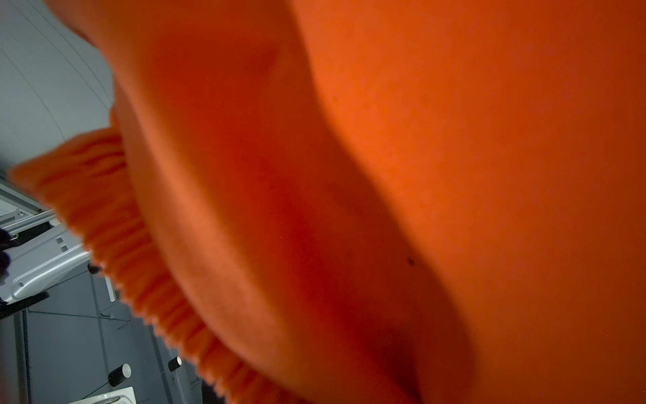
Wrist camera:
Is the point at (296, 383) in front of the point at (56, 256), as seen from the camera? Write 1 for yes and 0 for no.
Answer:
1
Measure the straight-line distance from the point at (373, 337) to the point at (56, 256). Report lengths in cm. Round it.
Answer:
34 cm.
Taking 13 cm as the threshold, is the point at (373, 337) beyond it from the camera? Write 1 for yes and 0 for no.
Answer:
0
